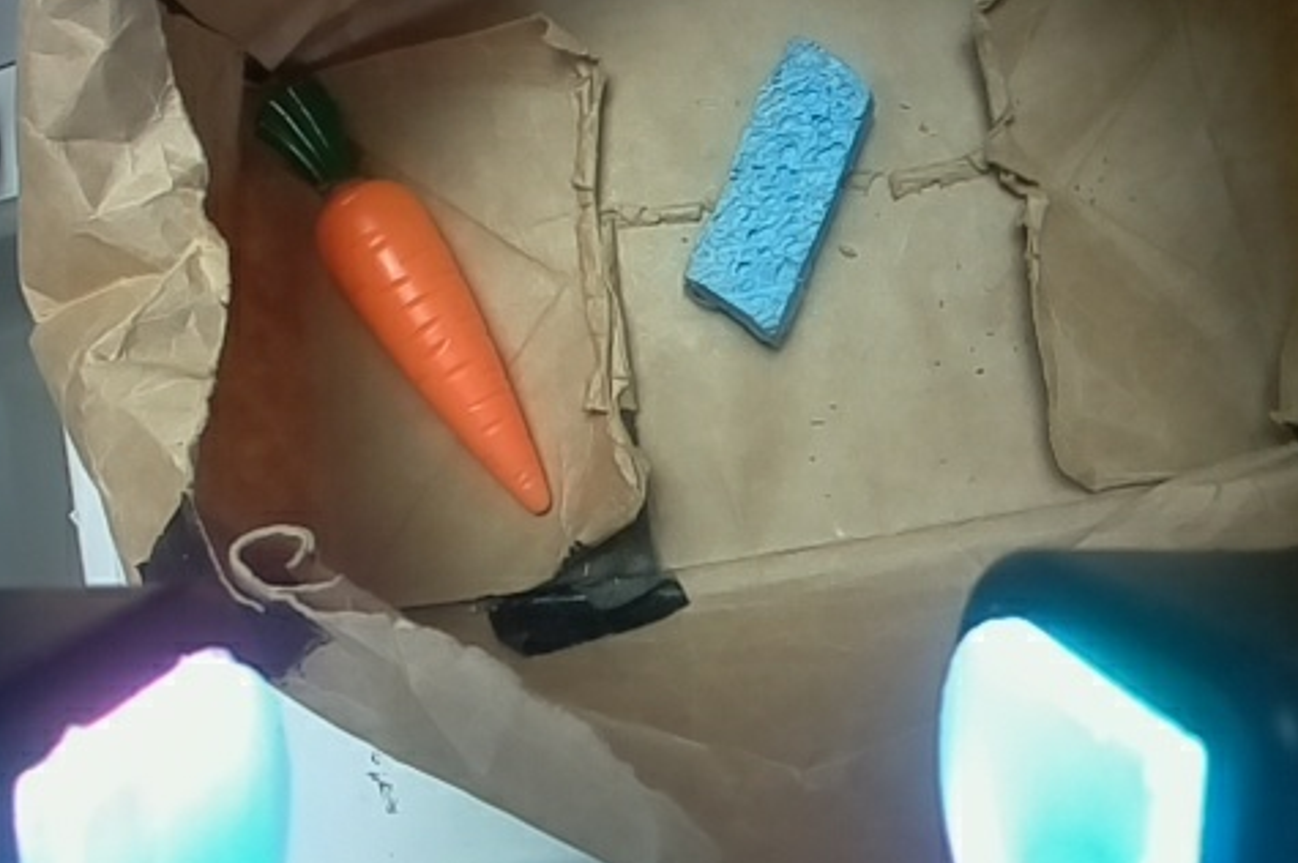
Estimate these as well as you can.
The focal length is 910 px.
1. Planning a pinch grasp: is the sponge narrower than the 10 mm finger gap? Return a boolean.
false
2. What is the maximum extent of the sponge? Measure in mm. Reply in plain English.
Roughly 66 mm at its longest.
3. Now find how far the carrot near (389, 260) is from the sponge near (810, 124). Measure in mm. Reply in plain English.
My estimate is 107 mm.
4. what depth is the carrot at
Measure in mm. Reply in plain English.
Looks like 225 mm.
